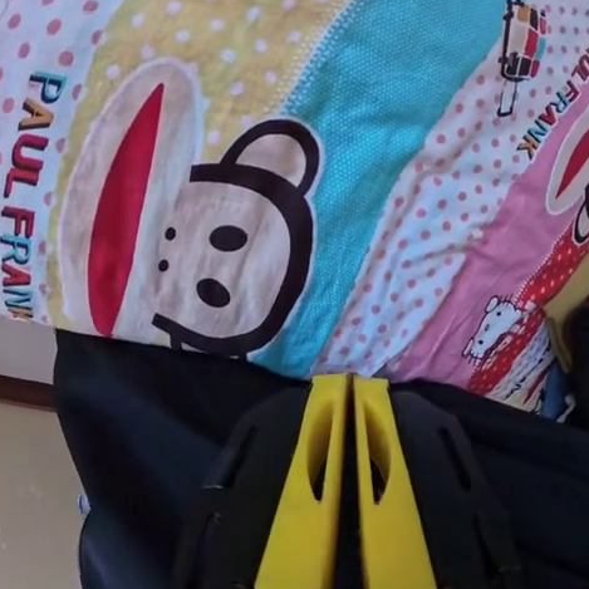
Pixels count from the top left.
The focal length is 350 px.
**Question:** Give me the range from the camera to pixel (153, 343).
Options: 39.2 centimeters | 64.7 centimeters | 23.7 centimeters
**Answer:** 23.7 centimeters

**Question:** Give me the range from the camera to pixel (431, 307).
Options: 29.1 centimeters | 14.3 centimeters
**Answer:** 29.1 centimeters

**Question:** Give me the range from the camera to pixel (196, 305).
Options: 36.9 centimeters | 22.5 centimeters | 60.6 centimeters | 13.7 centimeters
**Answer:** 22.5 centimeters

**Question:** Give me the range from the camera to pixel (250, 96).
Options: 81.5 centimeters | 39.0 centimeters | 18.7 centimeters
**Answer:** 18.7 centimeters

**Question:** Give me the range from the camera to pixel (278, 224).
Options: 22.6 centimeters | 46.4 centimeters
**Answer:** 22.6 centimeters

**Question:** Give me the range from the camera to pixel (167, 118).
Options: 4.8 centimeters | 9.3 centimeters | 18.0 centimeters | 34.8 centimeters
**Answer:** 18.0 centimeters

